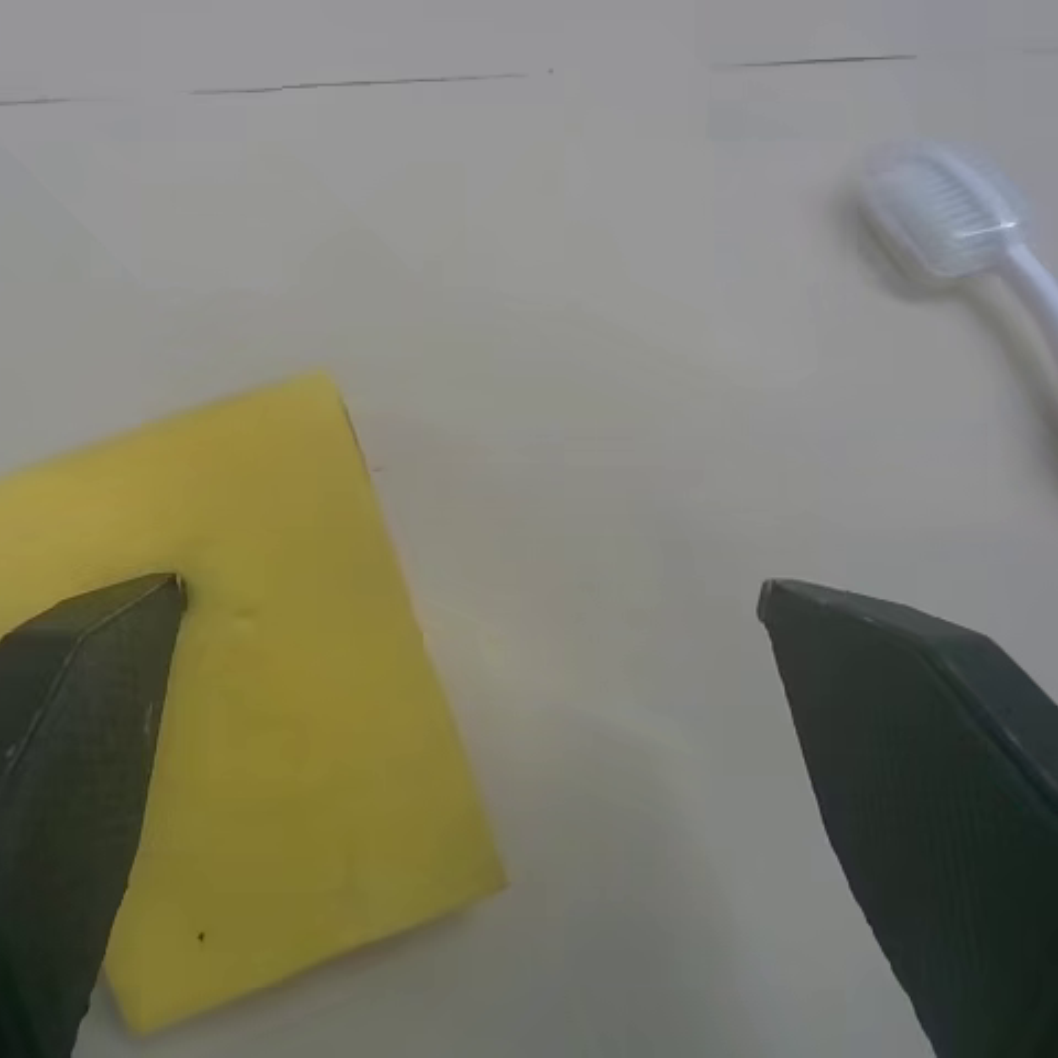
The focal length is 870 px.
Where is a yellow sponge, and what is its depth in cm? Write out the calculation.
Position in the image: (247, 730)
Opposite edges: (132, 433), (323, 961)
Apparent size = √((323 - 132)² + (961 - 433)²) = 561 px
Physical size ≈ 6.7 cm
Distance = focal length × physical size / apparent size = 870 × 6.7 / 561 = 10.4 cm
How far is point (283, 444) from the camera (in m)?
0.11
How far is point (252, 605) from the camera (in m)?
0.10
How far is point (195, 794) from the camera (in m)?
0.10
